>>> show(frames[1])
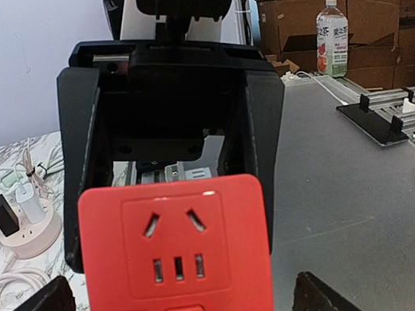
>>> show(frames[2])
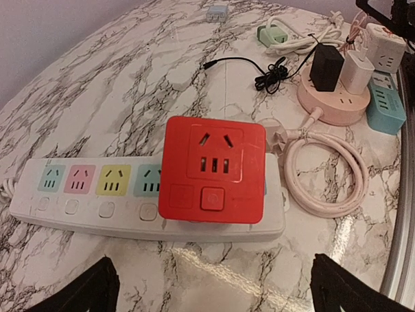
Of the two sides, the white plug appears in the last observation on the right.
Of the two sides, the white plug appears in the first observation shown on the left.
